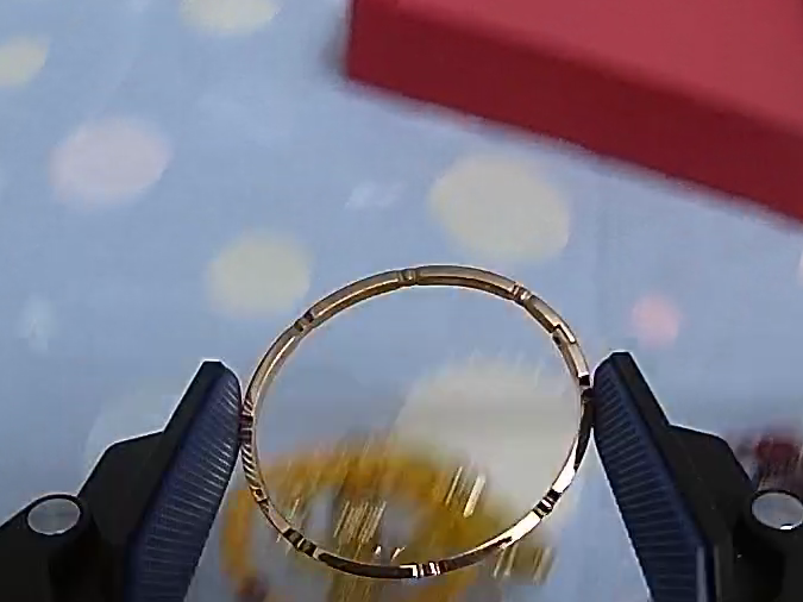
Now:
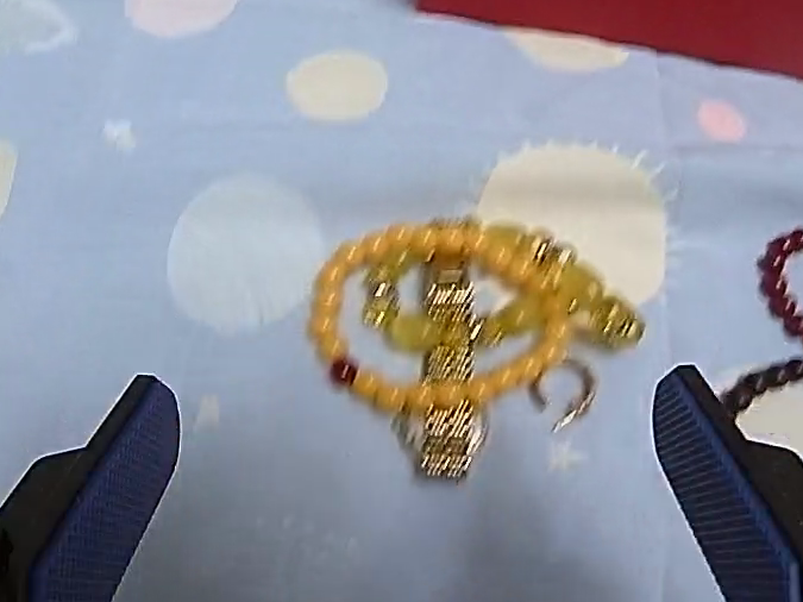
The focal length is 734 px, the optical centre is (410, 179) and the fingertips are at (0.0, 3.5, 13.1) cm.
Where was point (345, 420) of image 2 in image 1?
out of view
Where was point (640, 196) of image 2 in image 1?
[561, 418]
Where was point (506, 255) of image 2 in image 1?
[419, 481]
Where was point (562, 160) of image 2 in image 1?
[482, 379]
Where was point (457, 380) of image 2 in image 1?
out of view
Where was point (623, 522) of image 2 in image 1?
out of view
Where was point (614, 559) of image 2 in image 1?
out of view
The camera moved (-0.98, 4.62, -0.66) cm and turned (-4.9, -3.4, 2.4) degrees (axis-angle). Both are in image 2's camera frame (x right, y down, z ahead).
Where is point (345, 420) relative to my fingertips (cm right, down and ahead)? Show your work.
Same point in image 1: out of view, so can't triangulate
Depth by eye ~ 18.3 cm
Right of the camera ~ -1.7 cm
Down from the camera ~ 6.3 cm
From the fingertips = (right, down, depth) - fingertips = (-1.7, 6.3, 18.3) - (0.0, 3.5, 13.1) = (-1.7, 2.8, 5.2) cm
Would the fingertips close on that exact spot? no
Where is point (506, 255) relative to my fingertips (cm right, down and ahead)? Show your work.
Same point in image 1: (419, 481)
Lens distortion: too large to triangulate
Depth by eye ~ 20.3 cm
Right of the camera = (x - centre x) * depth / focal length = (506 - 410) * 20.3 / 734 = 2.7 cm
Down from the camera = (y - centre y) * depth / focal length = (255 - 179) * 20.3 / 734 = 2.1 cm
From the fingertips = (right, down, depth) - fingertips = (2.7, 2.1, 20.3) - (0.0, 3.5, 13.1) = (2.7, -1.4, 7.2) cm
Would the fingertips close on that exact spot? no
